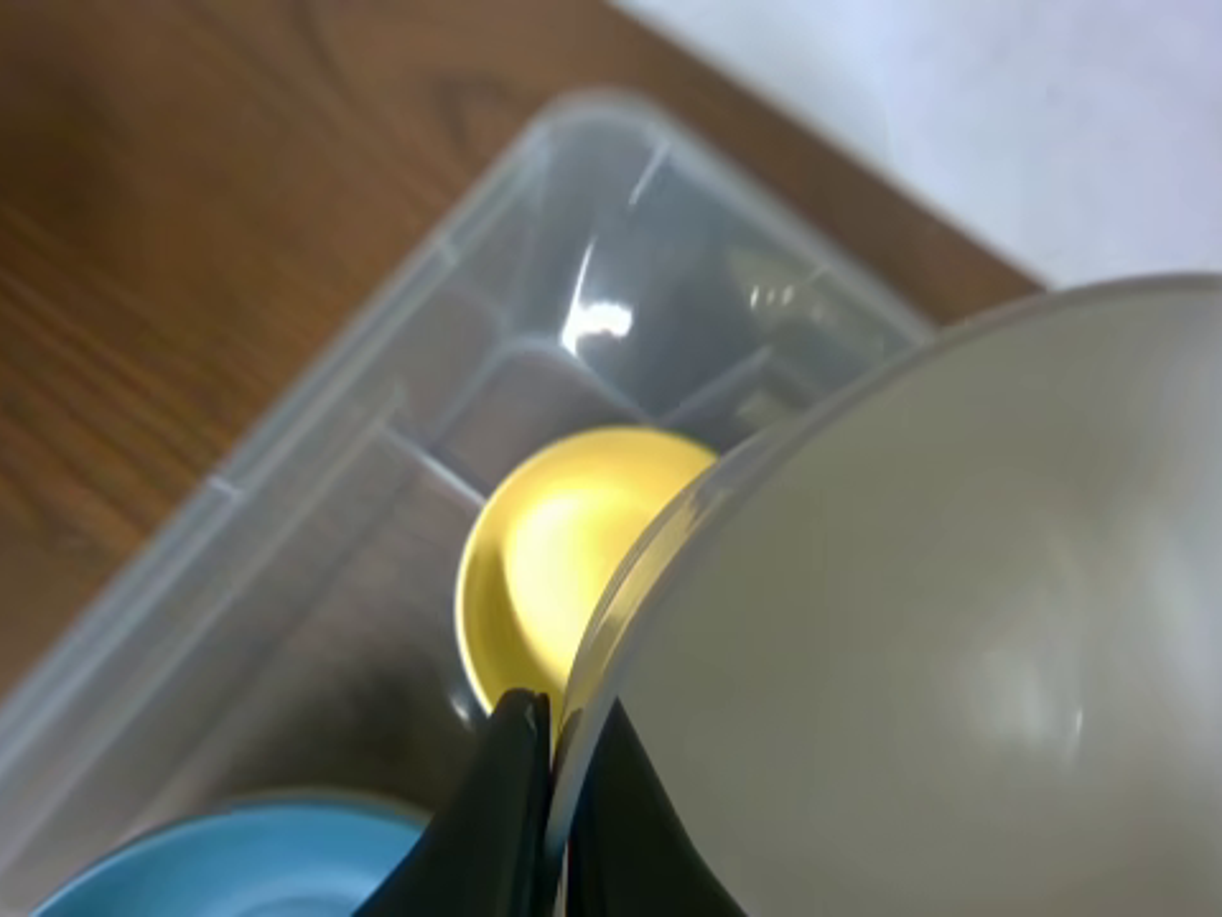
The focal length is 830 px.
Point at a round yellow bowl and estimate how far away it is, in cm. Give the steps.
Pixel: (576, 500)
Edges: (473, 687), (632, 429)
Size in the image = √((632 − 473)² + (687 − 429)²) = 303 px
True size ≈ 9.8 cm
Depth = focal length × true size ÷ size in the image = 830 × 9.8 ÷ 303 = 26.8 cm
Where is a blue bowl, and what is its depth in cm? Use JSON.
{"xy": [294, 857], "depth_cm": 23.7}
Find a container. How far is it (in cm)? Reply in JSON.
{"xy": [617, 294], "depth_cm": 29.9}
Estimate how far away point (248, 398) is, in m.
0.33
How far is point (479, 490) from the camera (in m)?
0.34
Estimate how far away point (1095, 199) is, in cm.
35.6
